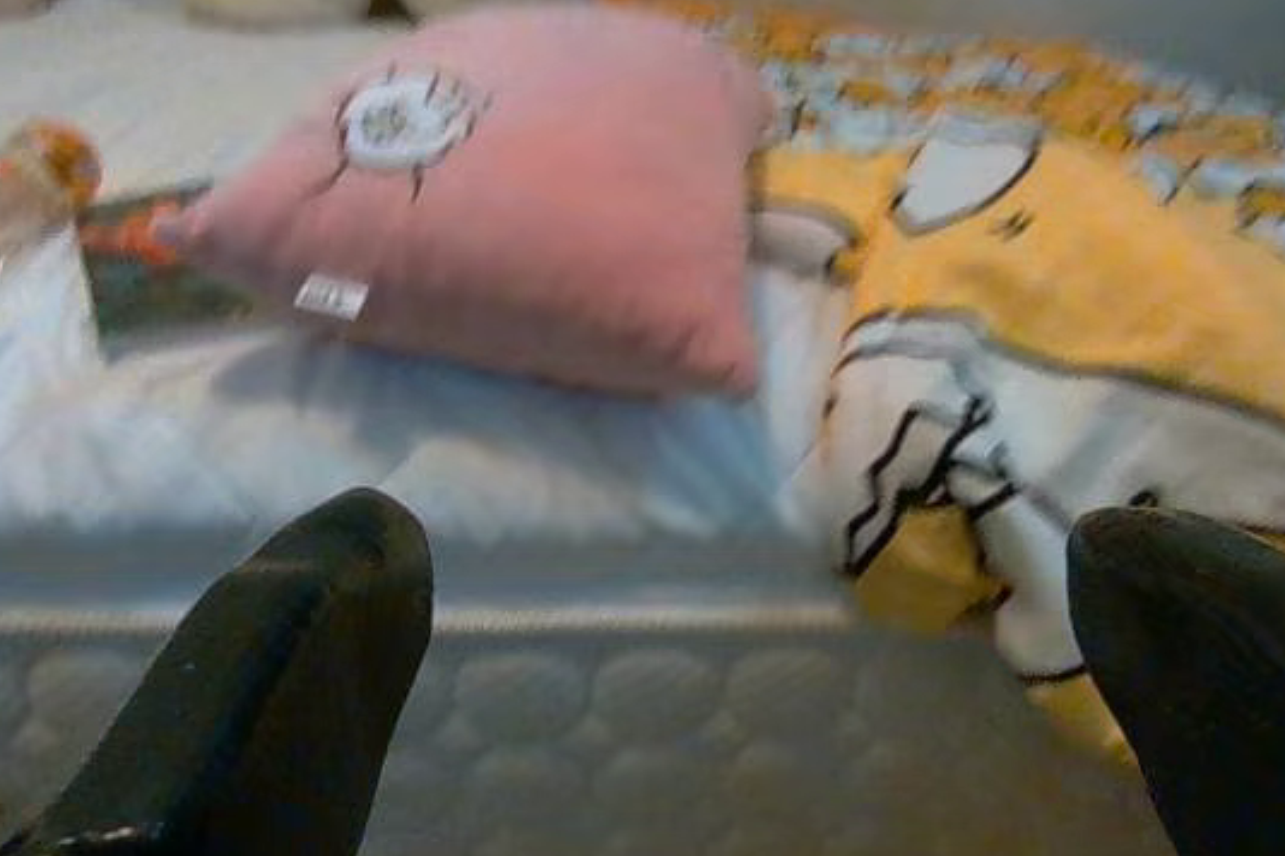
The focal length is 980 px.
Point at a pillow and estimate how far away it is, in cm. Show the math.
Position in the image: (513, 198)
Edges: (224, 183), (743, 202)
Span in the image = sqrt((743 - 224)^2 + (202 - 183)^2) = 519 px
Physical span ≈ 23.8 cm
Distance = focal length * physical span / span in the image = 980 * 23.8 / 519 = 44.9 cm
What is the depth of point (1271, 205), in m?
0.724
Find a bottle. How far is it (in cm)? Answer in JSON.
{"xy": [20, 191], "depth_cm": 59.9}
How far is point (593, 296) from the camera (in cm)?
41.0
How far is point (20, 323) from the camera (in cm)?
51.1
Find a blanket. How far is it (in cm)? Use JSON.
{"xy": [1144, 287], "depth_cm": 46.1}
